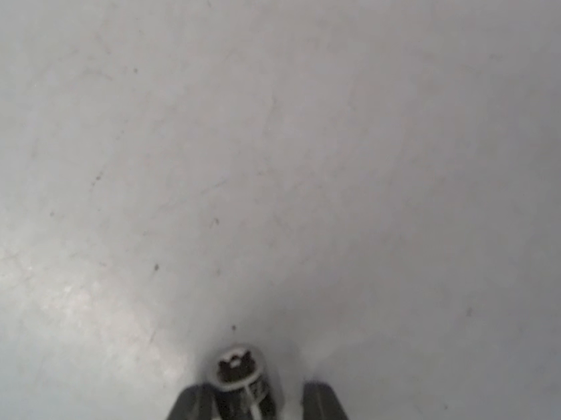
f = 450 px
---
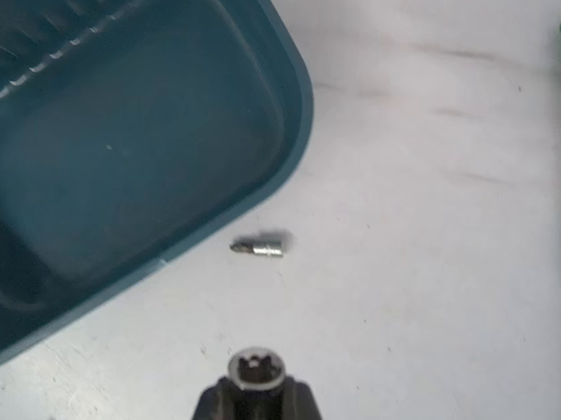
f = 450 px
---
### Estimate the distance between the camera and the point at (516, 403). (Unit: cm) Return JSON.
{"answer_cm": 27.5}

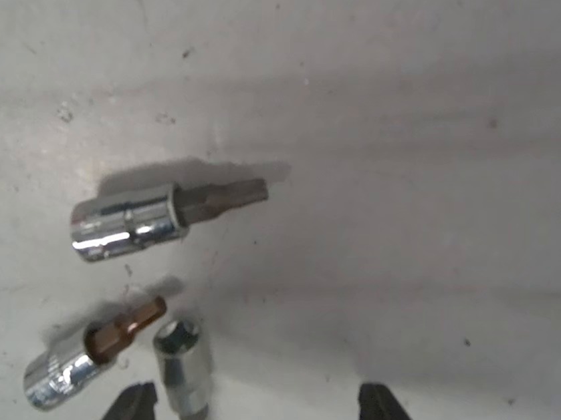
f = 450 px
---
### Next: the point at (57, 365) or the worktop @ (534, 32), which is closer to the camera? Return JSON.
{"answer": "worktop @ (534, 32)"}

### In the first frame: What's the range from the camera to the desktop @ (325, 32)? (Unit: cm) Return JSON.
{"answer_cm": 7.8}

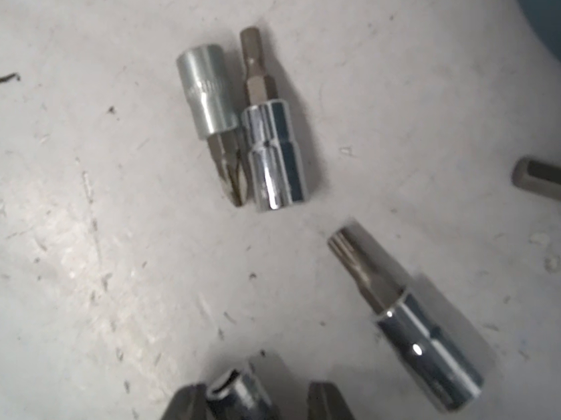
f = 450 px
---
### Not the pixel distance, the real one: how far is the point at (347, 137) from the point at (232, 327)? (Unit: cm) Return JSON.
{"answer_cm": 4.7}

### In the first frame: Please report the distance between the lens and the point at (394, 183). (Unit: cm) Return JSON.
{"answer_cm": 8.7}

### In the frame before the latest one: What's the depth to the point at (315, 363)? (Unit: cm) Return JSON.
{"answer_cm": 10.8}

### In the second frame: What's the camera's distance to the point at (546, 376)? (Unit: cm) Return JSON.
{"answer_cm": 27.4}

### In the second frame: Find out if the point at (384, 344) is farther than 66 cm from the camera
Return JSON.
{"answer": false}

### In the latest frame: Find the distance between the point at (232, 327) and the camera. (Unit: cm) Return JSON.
{"answer_cm": 10.4}

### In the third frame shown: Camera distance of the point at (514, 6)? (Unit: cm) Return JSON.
{"answer_cm": 7.4}

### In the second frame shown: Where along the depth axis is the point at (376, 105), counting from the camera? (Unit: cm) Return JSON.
{"answer_cm": 27.5}

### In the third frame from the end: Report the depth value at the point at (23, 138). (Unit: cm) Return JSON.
{"answer_cm": 28.4}

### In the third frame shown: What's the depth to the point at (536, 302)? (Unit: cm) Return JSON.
{"answer_cm": 9.7}

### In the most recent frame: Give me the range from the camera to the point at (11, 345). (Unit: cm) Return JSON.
{"answer_cm": 10.8}

